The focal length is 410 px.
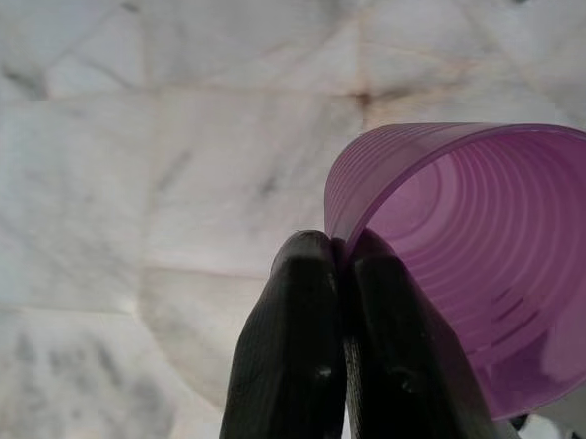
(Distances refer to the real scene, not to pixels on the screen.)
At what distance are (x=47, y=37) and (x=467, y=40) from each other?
0.799 metres

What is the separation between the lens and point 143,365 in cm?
74.2

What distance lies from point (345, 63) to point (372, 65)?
4.7 cm

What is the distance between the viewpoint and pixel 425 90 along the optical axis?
67.1 cm

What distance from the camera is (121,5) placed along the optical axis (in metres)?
0.794

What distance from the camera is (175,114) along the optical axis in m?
0.773

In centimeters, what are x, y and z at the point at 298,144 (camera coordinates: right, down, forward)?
(1.0, -13.1, 70.7)

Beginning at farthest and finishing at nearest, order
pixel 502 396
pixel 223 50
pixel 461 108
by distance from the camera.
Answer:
pixel 223 50 > pixel 461 108 > pixel 502 396

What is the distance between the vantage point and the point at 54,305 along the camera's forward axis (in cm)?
79.4

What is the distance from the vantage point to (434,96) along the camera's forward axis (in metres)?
0.668

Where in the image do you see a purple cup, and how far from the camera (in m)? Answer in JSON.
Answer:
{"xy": [478, 266], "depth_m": 0.147}

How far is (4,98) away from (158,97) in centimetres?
32.5

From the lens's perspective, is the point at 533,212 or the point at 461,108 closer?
the point at 533,212

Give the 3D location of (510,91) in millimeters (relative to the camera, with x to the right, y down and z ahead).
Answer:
(362, -213, 659)

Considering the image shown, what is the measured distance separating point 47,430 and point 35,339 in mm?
170

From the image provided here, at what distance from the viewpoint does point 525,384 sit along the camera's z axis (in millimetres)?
110

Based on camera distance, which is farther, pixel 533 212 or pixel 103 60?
pixel 103 60

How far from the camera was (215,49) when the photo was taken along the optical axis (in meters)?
0.770
